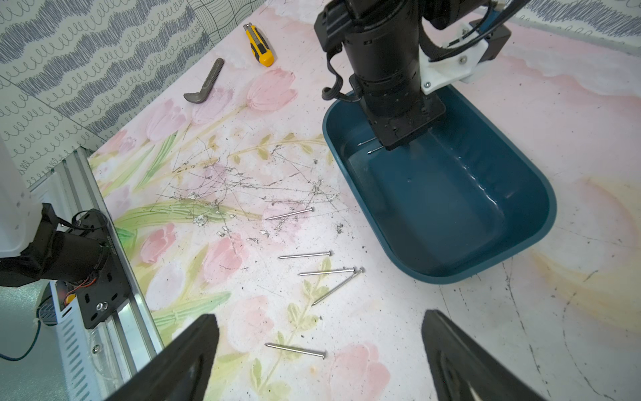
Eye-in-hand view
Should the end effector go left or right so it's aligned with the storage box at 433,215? right
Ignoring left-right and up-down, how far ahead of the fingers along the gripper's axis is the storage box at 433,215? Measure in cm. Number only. 18.5
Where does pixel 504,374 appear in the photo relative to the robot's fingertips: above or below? below
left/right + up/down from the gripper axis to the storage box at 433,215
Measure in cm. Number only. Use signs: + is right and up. [14.6, -6.1]
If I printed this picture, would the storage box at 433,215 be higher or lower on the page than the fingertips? higher
